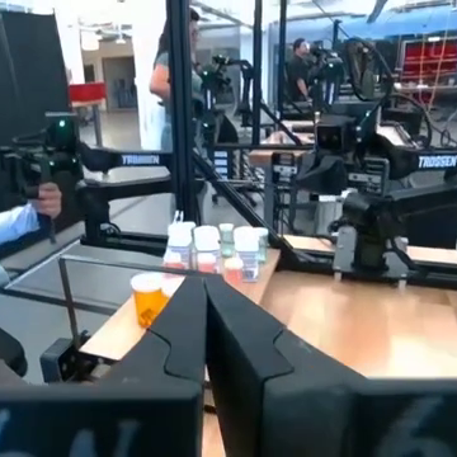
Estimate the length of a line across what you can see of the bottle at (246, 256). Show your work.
Real span ~ 8.9 cm
Endpoints: (246, 227), (246, 281)
Apparent span = 281 - 227 = 54 px
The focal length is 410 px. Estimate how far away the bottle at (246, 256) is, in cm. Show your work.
Distance from the camera = focal length * real span / apparent span = 410 * 8.9 / 54 = 67.6 cm
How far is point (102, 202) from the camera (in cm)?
98.5
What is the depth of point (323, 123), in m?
0.65
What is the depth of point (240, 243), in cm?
67.9
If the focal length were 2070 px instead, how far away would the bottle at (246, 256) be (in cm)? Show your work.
Distance from the camera = focal length * real span / apparent span = 2070 * 8.9 / 54 = 341.2 cm
